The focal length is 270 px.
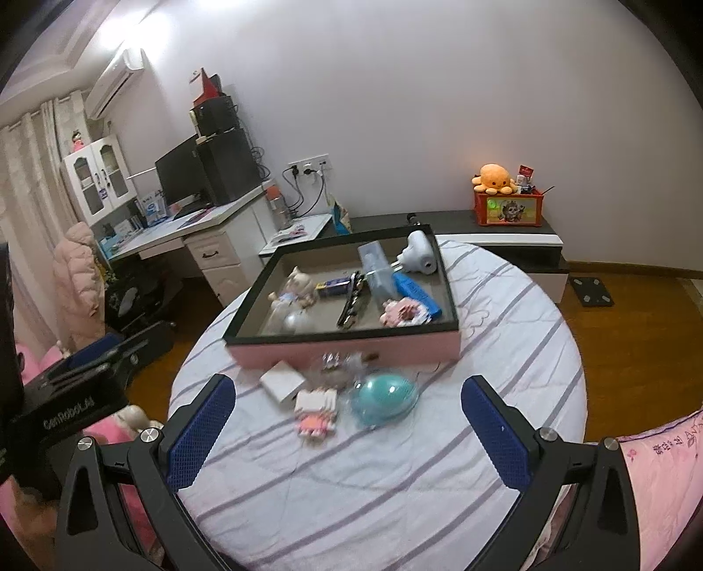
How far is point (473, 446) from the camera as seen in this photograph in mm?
196

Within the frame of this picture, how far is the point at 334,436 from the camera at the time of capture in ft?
0.793

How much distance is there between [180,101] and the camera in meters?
1.175

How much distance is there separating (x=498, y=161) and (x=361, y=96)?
0.748 metres

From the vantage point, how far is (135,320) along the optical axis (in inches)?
59.70

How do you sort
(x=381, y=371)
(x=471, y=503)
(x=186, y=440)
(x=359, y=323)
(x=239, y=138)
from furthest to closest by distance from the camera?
(x=239, y=138)
(x=359, y=323)
(x=381, y=371)
(x=471, y=503)
(x=186, y=440)

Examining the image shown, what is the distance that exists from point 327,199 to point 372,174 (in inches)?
11.82

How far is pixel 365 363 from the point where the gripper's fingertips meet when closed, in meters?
0.145

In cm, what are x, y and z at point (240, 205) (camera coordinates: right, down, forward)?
(-51.6, -46.8, 120.1)

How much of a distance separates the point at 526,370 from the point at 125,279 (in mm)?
2233

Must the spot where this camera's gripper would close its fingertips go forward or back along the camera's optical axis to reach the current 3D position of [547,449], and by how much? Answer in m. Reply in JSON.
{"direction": "back", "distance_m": 0.076}

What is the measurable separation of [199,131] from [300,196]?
2.312 feet

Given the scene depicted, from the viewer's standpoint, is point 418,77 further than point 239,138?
No

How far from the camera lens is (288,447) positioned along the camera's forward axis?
0.240 meters

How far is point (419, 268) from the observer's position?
39.1 cm

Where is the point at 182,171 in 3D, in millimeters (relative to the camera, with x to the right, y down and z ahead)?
(-1041, -826, 1342)

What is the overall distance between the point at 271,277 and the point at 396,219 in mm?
1041

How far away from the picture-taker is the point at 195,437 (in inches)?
2.83

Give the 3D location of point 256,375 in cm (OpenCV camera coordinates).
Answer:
(-11.5, 9.5, 32.7)

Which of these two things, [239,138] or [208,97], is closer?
[208,97]

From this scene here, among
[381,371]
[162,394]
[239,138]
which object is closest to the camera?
[381,371]

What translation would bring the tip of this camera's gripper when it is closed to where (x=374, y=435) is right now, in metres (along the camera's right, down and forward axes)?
(0.025, 0.090, 0.105)

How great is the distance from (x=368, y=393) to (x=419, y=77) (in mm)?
1345

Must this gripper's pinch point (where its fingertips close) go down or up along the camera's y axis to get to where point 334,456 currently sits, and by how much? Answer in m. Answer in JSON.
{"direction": "down", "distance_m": 0.109}

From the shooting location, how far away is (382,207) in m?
1.407

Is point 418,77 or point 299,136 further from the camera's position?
point 299,136

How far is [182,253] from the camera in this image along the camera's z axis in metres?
2.112
